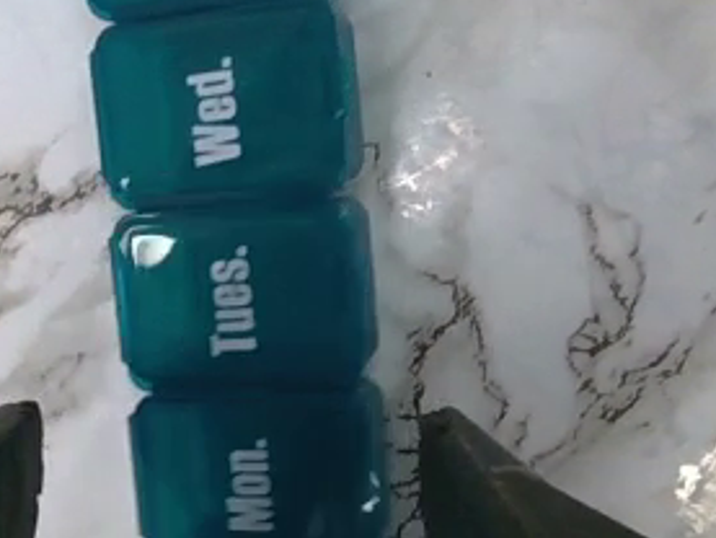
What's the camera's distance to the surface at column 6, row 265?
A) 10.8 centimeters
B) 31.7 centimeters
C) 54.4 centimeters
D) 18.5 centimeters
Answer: D) 18.5 centimeters
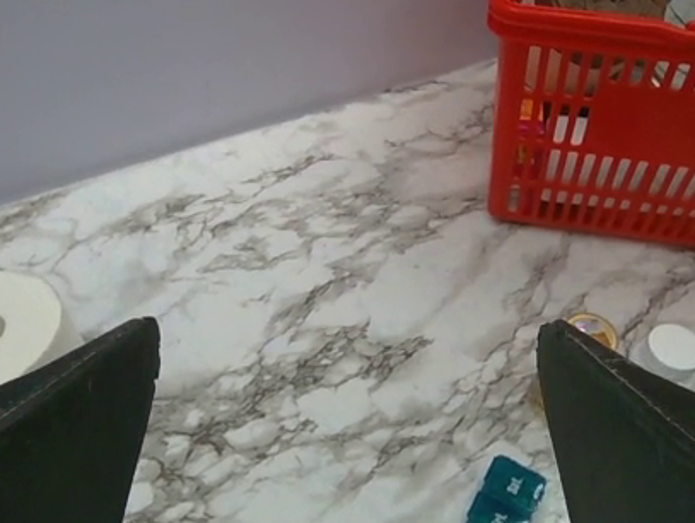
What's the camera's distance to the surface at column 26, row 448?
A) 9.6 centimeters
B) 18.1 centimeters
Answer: A) 9.6 centimeters
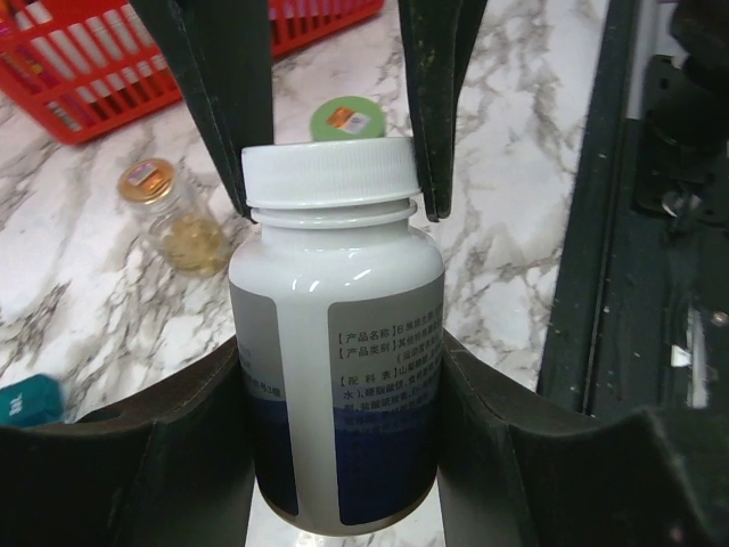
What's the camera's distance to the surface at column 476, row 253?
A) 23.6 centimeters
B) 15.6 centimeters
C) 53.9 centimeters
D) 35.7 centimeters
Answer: D) 35.7 centimeters
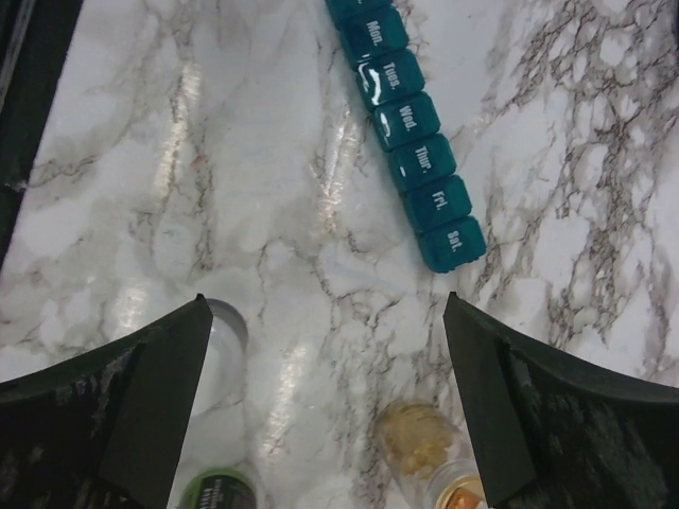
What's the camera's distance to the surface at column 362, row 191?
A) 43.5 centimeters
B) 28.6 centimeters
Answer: B) 28.6 centimeters
